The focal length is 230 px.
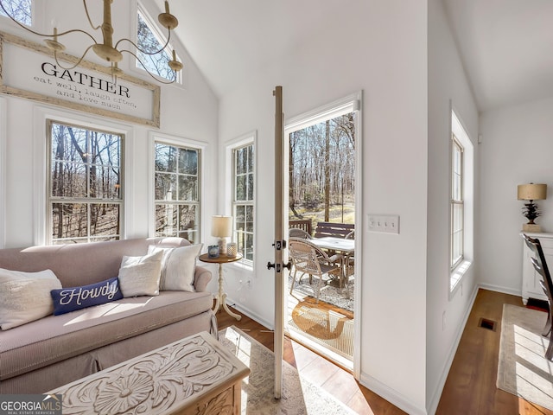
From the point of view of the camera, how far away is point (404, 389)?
151 centimetres

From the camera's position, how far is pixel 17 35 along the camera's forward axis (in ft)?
6.69

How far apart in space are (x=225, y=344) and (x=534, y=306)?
12.9ft

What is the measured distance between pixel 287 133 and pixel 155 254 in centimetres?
177

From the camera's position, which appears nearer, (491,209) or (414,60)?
(414,60)

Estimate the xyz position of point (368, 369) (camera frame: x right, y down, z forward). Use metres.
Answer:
(0.67, 1.18, 1.70)

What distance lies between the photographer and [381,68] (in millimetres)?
1640

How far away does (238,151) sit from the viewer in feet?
10.7

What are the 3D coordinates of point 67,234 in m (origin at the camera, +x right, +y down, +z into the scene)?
(-2.14, 0.28, 2.39)

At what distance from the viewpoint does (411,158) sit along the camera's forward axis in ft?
4.92

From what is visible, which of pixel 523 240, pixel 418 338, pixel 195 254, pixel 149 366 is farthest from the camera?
pixel 523 240

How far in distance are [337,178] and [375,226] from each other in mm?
4286

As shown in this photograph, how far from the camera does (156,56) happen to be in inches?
118

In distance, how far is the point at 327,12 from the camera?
1950 mm

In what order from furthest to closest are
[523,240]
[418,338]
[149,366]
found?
1. [523,240]
2. [418,338]
3. [149,366]

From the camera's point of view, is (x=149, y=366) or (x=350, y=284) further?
(x=350, y=284)

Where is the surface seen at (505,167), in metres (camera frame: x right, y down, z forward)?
(3.43, -0.60, 3.50)

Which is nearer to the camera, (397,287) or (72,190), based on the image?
(397,287)

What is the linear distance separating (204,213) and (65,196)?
1485mm

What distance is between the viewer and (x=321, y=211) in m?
6.05

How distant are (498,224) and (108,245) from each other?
5266mm

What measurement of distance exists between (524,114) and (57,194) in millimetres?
5940

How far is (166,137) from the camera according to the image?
296 centimetres
